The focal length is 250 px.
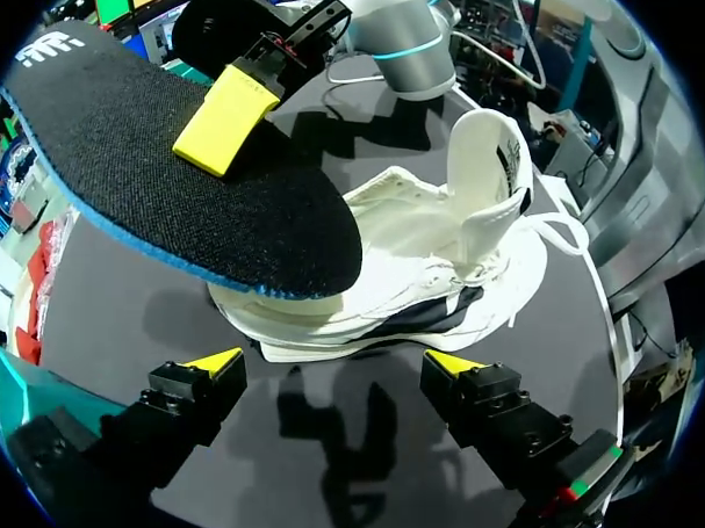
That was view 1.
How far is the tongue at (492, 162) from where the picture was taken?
3.7 inches
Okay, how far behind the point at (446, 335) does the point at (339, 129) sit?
7.1 inches
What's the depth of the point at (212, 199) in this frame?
2.6 inches
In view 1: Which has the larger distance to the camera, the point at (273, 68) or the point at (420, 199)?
the point at (420, 199)
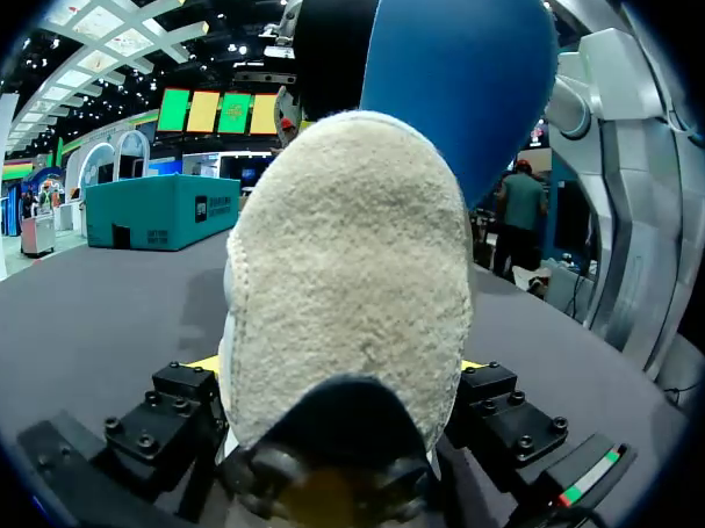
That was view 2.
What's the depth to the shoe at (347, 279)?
1.8 inches
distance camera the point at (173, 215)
13.5 inches
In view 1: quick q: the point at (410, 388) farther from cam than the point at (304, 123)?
no
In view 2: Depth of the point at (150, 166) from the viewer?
145.7 inches
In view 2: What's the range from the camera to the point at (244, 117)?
160.7 inches
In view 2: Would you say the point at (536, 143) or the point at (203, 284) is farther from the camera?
the point at (536, 143)
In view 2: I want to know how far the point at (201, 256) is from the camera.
14.0 inches
